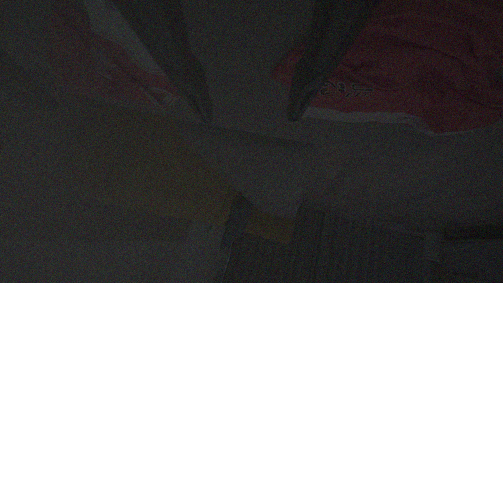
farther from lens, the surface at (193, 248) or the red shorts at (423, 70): the surface at (193, 248)
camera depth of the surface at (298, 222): 3413 millimeters
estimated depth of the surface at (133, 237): 1162 millimeters
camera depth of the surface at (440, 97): 205 millimeters
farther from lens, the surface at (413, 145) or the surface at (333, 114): the surface at (413, 145)
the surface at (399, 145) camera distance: 381 millimeters
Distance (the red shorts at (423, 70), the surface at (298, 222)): 3674 millimeters
